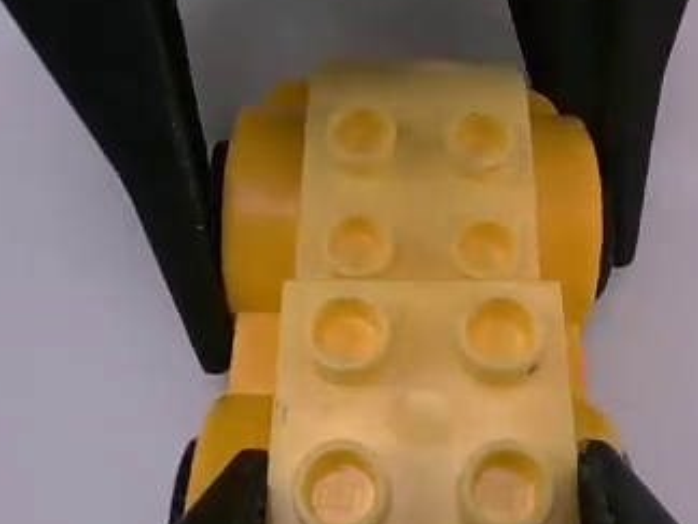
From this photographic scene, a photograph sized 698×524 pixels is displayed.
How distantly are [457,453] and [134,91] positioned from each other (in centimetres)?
5.7

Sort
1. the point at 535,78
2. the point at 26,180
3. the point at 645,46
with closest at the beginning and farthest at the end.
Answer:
1. the point at 645,46
2. the point at 535,78
3. the point at 26,180

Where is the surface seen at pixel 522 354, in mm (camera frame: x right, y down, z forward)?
(20, 10, 96)

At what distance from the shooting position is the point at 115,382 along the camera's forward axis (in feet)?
0.48

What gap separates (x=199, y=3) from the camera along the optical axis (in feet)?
0.58

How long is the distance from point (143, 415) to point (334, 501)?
0.06 m

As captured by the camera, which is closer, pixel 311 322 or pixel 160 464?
pixel 311 322

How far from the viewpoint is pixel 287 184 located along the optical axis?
0.376 feet

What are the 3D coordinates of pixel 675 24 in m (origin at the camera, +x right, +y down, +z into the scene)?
(0.045, -0.033, 0.112)

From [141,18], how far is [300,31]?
0.254ft

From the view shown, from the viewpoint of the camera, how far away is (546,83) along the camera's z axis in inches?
5.27

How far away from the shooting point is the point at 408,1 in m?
0.18

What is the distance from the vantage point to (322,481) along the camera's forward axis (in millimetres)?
91

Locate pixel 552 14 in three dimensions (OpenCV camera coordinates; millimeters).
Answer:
(31, -38, 125)

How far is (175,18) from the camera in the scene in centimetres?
11.3

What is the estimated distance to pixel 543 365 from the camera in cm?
9.5

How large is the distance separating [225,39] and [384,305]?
95 millimetres

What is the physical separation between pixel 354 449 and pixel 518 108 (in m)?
0.05

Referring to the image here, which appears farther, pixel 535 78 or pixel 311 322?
pixel 535 78

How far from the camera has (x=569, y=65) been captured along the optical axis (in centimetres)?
12.4

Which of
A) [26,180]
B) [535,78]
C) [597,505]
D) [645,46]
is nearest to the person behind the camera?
[597,505]

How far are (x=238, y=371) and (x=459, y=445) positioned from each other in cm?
3.7

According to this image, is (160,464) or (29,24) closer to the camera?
(29,24)
